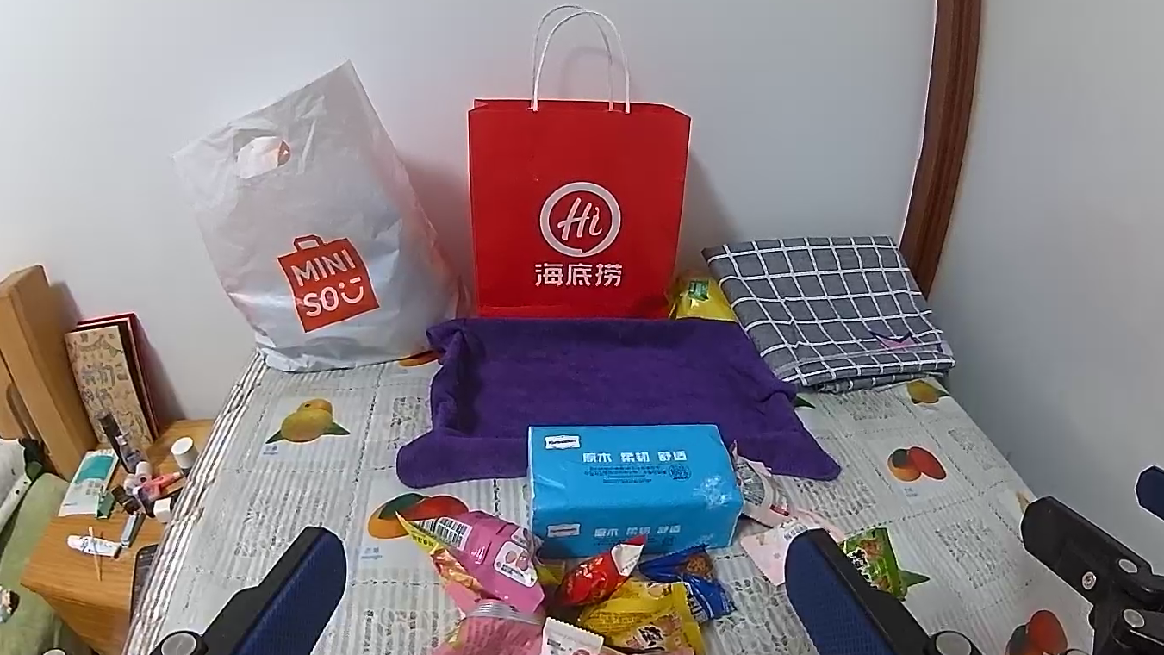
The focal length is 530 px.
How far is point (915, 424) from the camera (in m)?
0.52
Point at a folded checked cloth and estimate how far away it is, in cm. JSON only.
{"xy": [826, 309], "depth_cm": 63.5}
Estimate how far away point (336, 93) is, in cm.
38.1
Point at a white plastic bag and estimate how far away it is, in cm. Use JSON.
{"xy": [318, 248], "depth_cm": 47.2}
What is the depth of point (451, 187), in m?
0.62
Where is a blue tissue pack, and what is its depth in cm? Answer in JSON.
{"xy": [627, 494], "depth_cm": 36.1}
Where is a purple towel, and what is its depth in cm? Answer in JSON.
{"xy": [601, 387], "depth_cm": 55.3}
